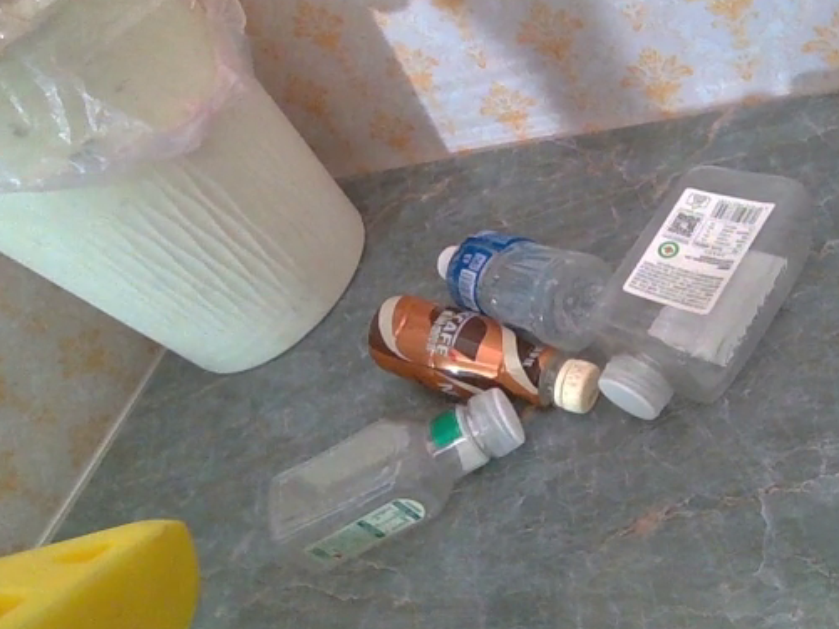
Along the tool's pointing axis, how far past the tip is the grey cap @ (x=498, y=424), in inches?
9.8
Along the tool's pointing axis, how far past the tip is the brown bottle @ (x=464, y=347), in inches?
11.8
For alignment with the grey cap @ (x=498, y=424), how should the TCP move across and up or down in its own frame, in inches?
left by 0.5; down by 6.4
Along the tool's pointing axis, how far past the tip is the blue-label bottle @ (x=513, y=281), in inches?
12.5
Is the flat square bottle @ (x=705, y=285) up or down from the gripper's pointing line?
down
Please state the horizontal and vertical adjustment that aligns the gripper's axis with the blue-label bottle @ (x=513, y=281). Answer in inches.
left by 0.2; down by 3.9
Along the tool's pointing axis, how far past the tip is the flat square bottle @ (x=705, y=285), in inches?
10.6
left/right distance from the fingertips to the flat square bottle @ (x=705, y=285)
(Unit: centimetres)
right by 10.5
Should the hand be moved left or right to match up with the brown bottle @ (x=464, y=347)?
left
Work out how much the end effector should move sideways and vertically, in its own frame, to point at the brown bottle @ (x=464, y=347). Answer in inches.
left by 1.4; down by 5.4
